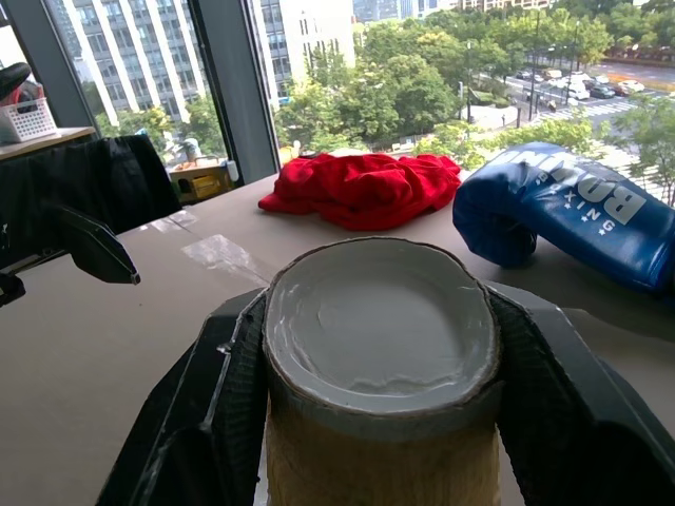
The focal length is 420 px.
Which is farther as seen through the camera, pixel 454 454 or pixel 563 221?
pixel 563 221

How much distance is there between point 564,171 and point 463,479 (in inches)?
14.30

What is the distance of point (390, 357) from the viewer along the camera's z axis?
0.079m

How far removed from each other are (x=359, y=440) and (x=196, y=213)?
61.2 cm

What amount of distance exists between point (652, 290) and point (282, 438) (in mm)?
330

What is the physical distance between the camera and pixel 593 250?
32.7 centimetres

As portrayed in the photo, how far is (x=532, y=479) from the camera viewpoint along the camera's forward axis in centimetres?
6.9

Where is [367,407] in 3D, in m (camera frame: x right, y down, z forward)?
(0.006, 0.025, 0.069)

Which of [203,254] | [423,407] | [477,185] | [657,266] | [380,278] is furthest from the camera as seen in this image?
[203,254]

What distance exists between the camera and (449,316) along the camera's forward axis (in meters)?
0.086

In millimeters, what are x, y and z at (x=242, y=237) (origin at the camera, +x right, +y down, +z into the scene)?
(-113, -21, 524)

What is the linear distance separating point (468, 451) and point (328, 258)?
51 mm

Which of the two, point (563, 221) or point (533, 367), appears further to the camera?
point (563, 221)

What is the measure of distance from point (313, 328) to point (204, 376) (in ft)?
0.084

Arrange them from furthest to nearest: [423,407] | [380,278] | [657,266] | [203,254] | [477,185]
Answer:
1. [203,254]
2. [477,185]
3. [657,266]
4. [380,278]
5. [423,407]

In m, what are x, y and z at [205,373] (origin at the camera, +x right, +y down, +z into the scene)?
(-0.020, 0.019, 0.066)

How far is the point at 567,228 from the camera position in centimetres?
34.0

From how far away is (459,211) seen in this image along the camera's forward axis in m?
0.411

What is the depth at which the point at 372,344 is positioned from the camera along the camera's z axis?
0.271ft

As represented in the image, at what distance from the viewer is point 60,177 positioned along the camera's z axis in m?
0.820

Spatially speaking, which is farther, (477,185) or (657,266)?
(477,185)

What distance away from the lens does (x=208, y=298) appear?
16.22 inches

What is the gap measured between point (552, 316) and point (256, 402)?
0.184ft
